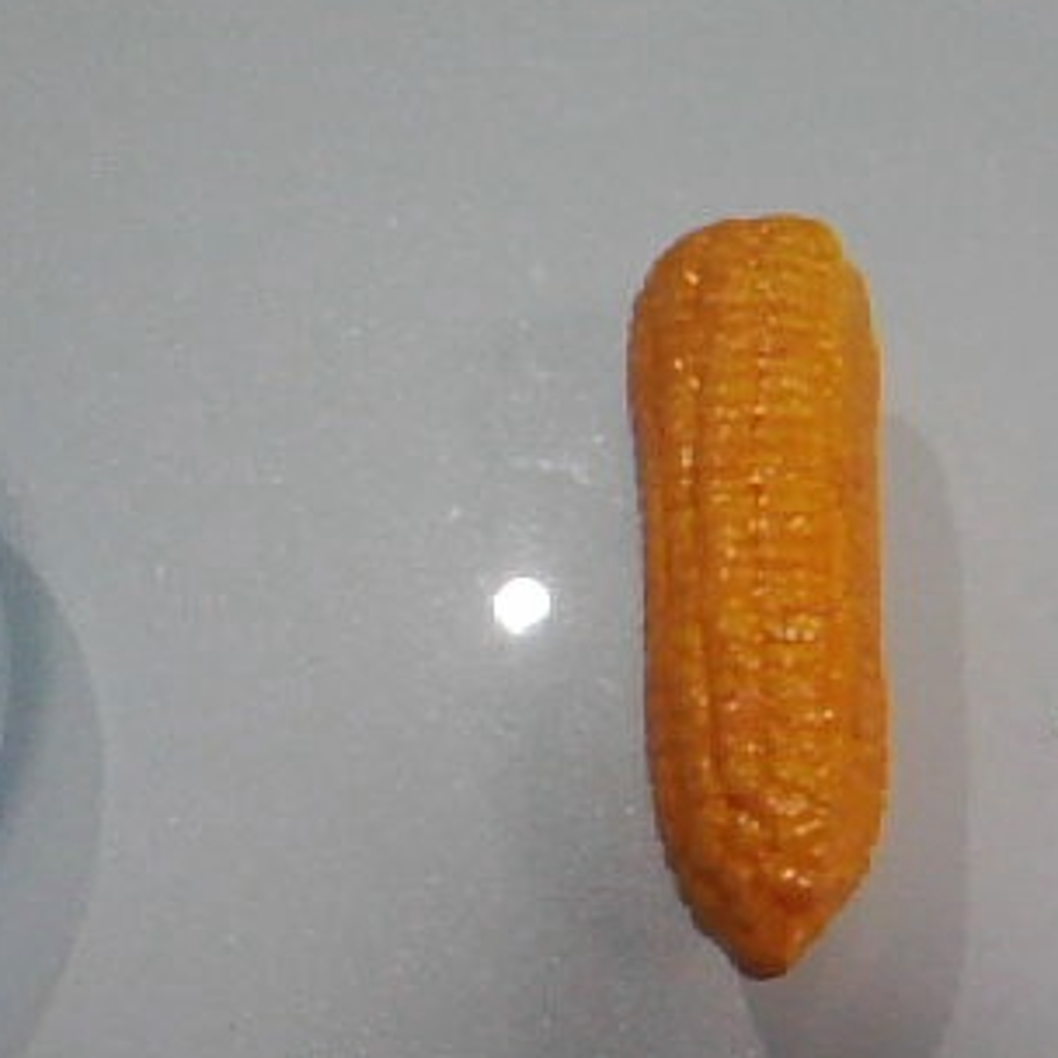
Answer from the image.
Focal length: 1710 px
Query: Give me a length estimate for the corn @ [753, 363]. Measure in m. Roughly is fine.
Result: 0.13 m
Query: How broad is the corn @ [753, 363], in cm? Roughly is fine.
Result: 4 cm
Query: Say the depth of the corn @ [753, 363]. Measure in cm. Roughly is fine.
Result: 29 cm
